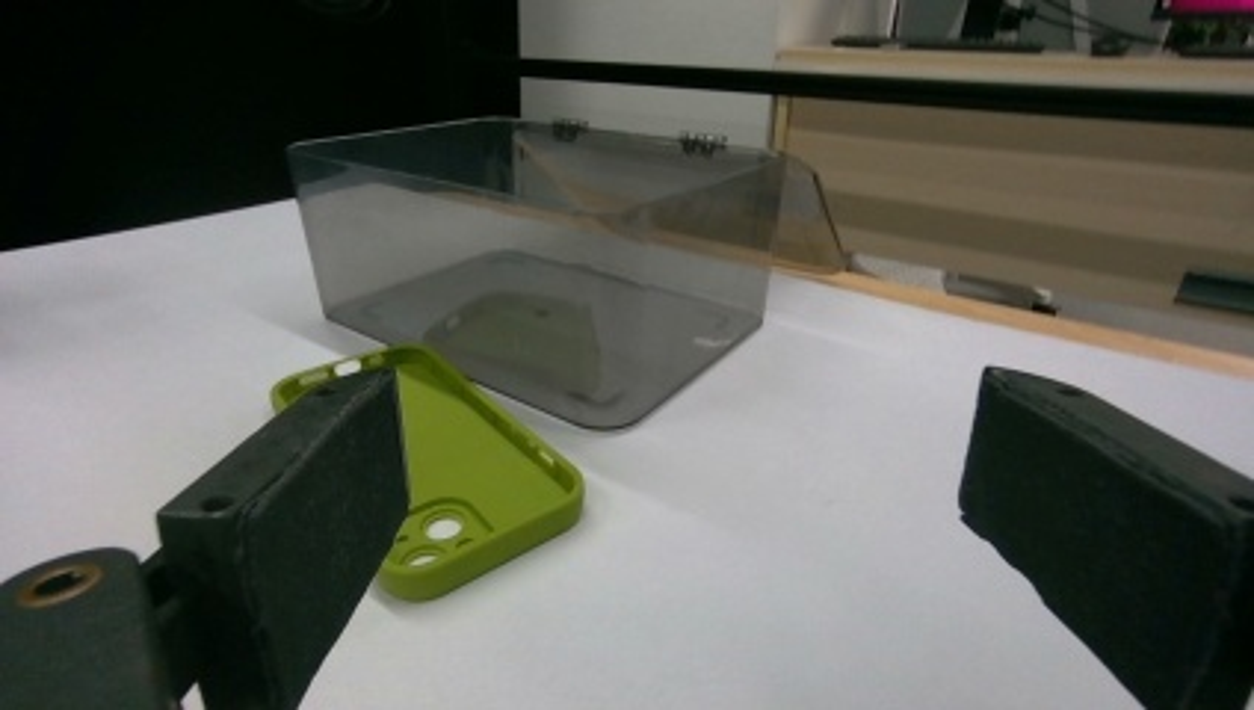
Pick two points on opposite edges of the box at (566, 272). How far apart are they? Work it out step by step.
Real size ≈ 25.3 cm
Edges: (307, 245), (763, 294)
Size in the image = √((763 - 307)² + (294 - 245)²) = 459 px
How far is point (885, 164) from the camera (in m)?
1.345
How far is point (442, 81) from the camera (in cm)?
153.4
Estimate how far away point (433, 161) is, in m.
0.425
